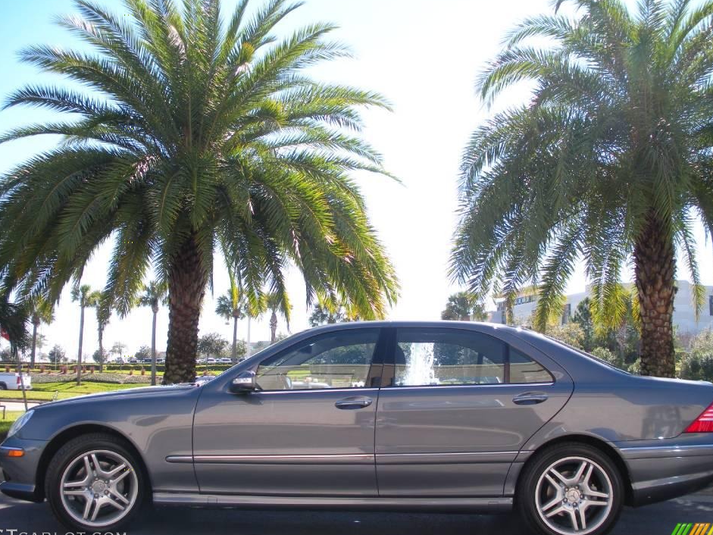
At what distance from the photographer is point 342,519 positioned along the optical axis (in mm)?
5884

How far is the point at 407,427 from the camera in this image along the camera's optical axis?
5033 millimetres

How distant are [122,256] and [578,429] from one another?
27.2 ft

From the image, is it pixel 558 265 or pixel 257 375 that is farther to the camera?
pixel 558 265

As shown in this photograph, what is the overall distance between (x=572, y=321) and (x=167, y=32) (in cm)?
4904

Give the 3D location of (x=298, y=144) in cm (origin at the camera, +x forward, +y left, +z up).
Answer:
(1266, 103, 220)

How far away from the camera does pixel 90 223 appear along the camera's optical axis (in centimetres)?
1070

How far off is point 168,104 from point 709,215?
8610mm

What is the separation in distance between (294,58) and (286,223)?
300 centimetres

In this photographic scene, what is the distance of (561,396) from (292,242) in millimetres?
6362

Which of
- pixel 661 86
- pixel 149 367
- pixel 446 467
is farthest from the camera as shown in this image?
pixel 149 367

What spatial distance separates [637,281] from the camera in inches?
450

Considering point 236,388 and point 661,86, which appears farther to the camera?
point 661,86

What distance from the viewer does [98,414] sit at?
5.30 metres

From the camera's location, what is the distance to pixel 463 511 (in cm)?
500

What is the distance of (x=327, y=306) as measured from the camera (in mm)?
12253

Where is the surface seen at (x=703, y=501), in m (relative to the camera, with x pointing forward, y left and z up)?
(6.62, -3.25, -2.19)

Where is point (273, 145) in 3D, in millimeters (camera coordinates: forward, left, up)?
(12485, 1465, 2137)

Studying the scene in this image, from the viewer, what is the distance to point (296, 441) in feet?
16.6

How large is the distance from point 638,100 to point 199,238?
6.96m

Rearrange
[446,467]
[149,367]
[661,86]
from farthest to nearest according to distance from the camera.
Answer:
[149,367] → [661,86] → [446,467]

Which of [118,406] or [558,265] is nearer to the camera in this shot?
[118,406]

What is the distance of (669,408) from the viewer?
199 inches
